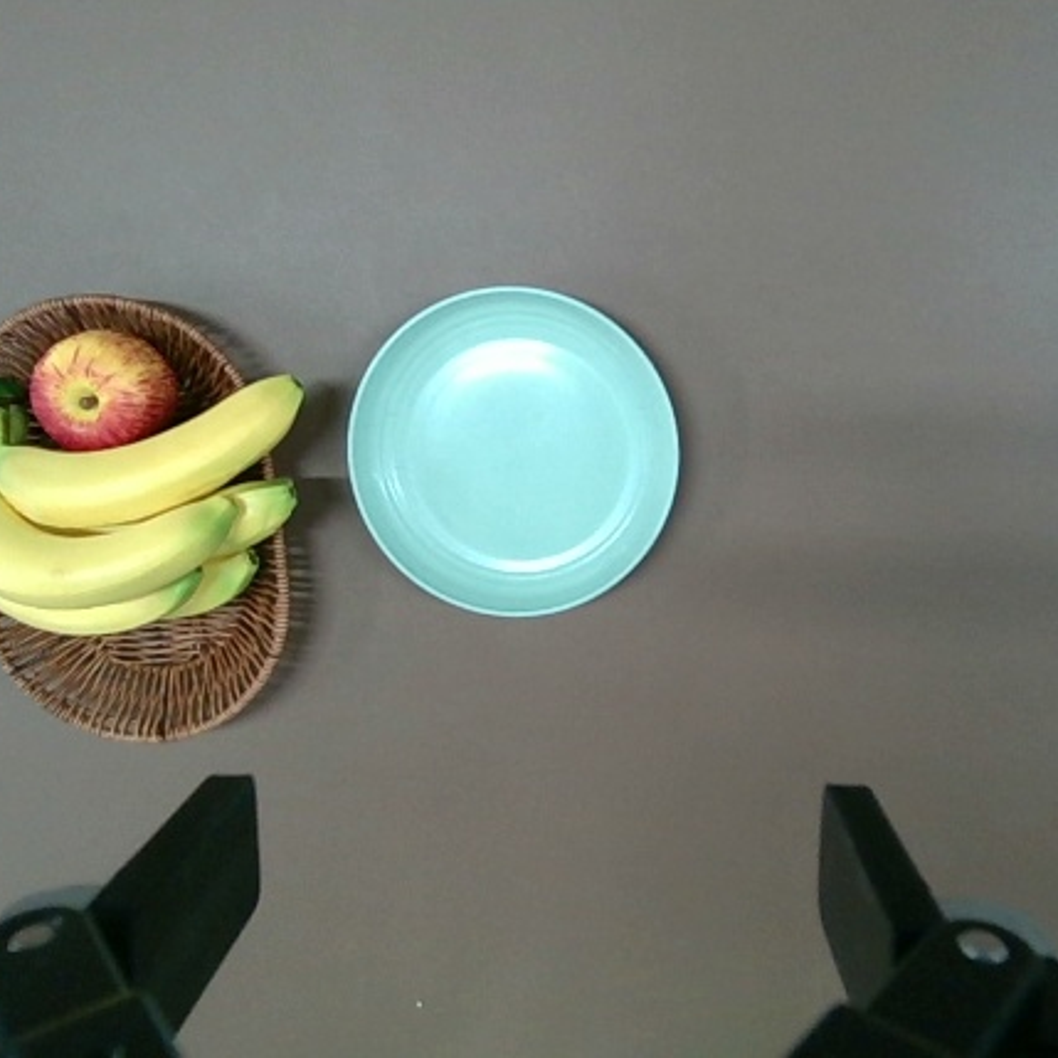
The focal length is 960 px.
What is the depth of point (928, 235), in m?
0.56
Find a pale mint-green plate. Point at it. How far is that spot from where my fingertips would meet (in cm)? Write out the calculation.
Where the fingertips would meet: pixel (542, 838), depth ≈ 16.4 cm
Pale mint-green plate: pixel (514, 455), depth ≈ 58.9 cm
Forward = object depth - fingertip depth = 58.9 - 16.4 = 42.5 cm
Right of the fingertips ≈ -4.4 cm
Down from the fingertips ≈ -7.6 cm
Straight-line distance = √(forward² + right² + down²) = √(42.5² + (-4.4)² + (-7.6)²) = 43.4 cm
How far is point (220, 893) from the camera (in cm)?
13.5
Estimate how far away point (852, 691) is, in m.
0.61
